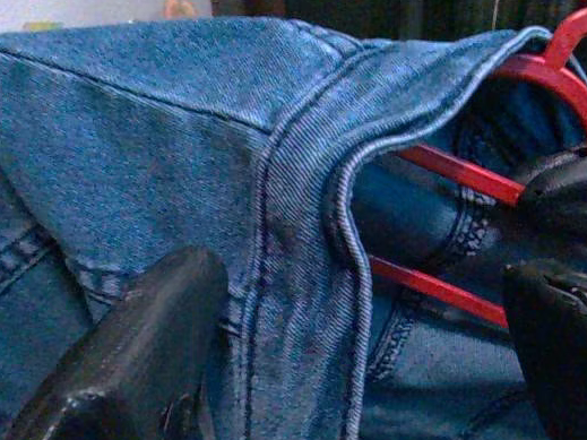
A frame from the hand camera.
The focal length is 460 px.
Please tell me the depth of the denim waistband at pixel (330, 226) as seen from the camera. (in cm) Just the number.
9.2
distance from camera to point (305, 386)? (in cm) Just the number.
10.0
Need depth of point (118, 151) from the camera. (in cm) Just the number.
11.7
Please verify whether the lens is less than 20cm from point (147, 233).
Yes.
